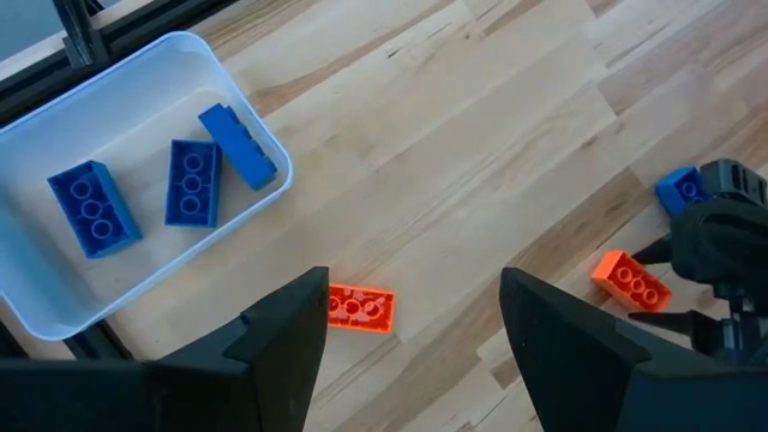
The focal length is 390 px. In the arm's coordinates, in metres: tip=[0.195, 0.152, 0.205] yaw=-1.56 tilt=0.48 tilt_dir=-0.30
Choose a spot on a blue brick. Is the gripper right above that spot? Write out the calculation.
Blue brick: at (678, 187)
Spot straight below the gripper: (359, 269)
Gap right in the picture ≈ 0.298 m
Gap up in the picture ≈ 0.073 m
Picture right, in the arm's axes = (cos(yaw), sin(yaw)) = (cos(-1.56), sin(-1.56)) = (0.011, -1.000)
Picture up, in the arm's axes = (-sin(yaw), cos(yaw)) = (1.000, 0.011)
Move = gap right × picture right + gap up × picture up = 0.298 × (0.011, -1.000) + 0.073 × (1.000, 0.011) = (0.076, -0.297) m
Goal = tip + move = (0.195, 0.152) + (0.076, -0.297) = (0.271, -0.145) m
Distance to move = √(0.076² + (-0.297)²) = 0.307 m
Lined up (within 0.02 m)? 0.307 ≥ 0.02, so no
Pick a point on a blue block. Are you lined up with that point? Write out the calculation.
Blue block: at (84, 186)
Spot straight below the gripper: (359, 269)
Gap right in the picture ≈ -0.202 m
Gap up in the picture ≈ 0.062 m
Picture right, in the arm's axes = (cos(yaw), sin(yaw)) = (cos(-1.56), sin(-1.56)) = (0.011, -1.000)
Picture up, in the arm's axes = (-sin(yaw), cos(yaw)) = (1.000, 0.011)
Move = gap right × picture right + gap up × picture up = -0.202 × (0.011, -1.000) + 0.062 × (1.000, 0.011) = (0.060, 0.203) m
Goal = tip + move = (0.195, 0.152) + (0.060, 0.203) = (0.255, 0.355) m
Distance to move = √(0.060² + 0.203²) = 0.212 m
Lined up (within 0.02 m)? 0.212 ≥ 0.02, so no
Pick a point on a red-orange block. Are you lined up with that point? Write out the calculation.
Red-orange block: at (619, 275)
Spot straight below the gripper: (359, 269)
Gap right in the picture ≈ 0.231 m
Gap up in the picture ≈ -0.007 m
Picture right, in the arm's axes = (cos(yaw), sin(yaw)) = (cos(-1.56), sin(-1.56)) = (0.011, -1.000)
Picture up, in the arm's axes = (-sin(yaw), cos(yaw)) = (1.000, 0.011)
Move = gap right × picture right + gap up × picture up = 0.231 × (0.011, -1.000) + (-0.007) × (1.000, 0.011) = (-0.004, -0.231) m
Goal = tip + move = (0.195, 0.152) + (-0.004, -0.231) = (0.191, -0.079) m
Distance to move = √((-0.004)² + (-0.231)²) = 0.231 m
Lined up (within 0.02 m)? 0.231 ≥ 0.02, so no
